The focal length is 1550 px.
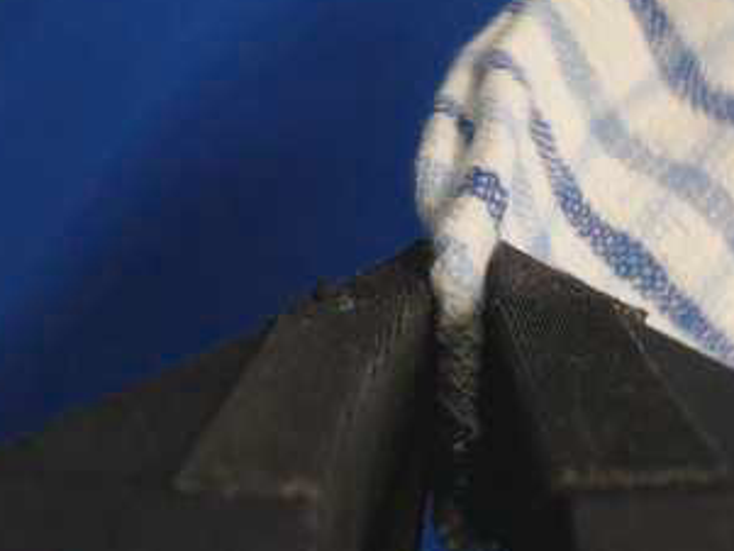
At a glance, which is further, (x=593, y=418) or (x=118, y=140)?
(x=118, y=140)

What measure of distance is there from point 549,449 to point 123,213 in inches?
7.71

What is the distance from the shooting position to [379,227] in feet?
0.89

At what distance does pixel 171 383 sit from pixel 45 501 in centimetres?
3.0

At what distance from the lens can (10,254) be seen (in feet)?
0.91

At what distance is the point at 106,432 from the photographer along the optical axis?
0.10 metres

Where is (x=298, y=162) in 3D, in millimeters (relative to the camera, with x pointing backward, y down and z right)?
(-279, -20, -12)

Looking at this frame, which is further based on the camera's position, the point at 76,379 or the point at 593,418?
the point at 76,379

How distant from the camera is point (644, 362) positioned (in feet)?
0.36

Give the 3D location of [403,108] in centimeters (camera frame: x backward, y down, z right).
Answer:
(-28.3, -3.0, 0.7)

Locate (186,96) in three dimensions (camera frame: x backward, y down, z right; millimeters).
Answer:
(-289, -33, -33)

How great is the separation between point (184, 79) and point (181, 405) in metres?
0.19

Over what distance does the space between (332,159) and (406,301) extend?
156 mm

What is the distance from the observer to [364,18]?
0.960 ft

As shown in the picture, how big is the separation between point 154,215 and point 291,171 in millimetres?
25

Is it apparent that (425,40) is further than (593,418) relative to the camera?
Yes

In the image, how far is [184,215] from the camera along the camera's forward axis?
277mm

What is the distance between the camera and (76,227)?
0.28m

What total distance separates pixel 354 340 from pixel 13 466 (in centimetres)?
3.2

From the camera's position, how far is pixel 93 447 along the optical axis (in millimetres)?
98

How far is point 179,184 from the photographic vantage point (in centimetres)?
28.0
